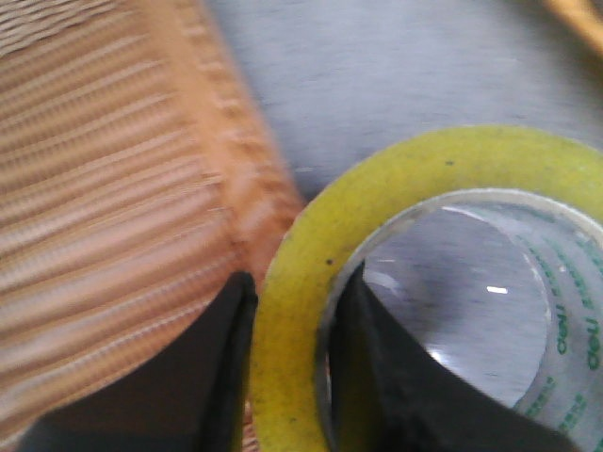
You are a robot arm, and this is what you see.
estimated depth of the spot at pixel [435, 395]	6.9 cm
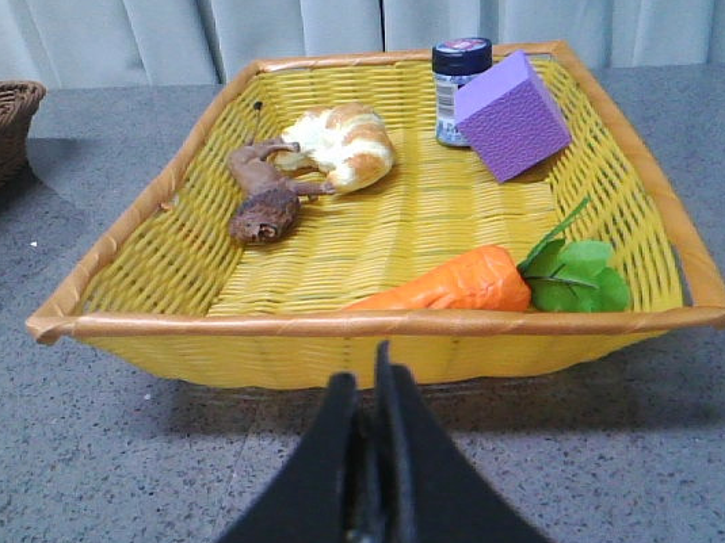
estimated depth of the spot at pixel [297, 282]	41.1 cm
